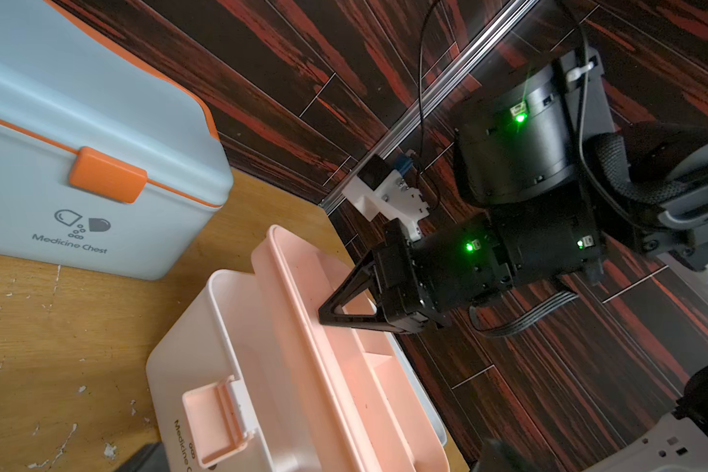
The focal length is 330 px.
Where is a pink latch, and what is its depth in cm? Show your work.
Pixel: (217, 405)
Opposite edges: (190, 431), (253, 410)
Apparent size = sqrt((253 - 190)^2 + (431 - 410)^2) = 66 px
True size: about 4.1 cm
Depth = focal length * true size / apparent size = 330 * 4.1 / 66 = 20.5 cm
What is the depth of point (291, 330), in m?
0.22
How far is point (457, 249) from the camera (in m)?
0.22
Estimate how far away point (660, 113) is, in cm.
58.1
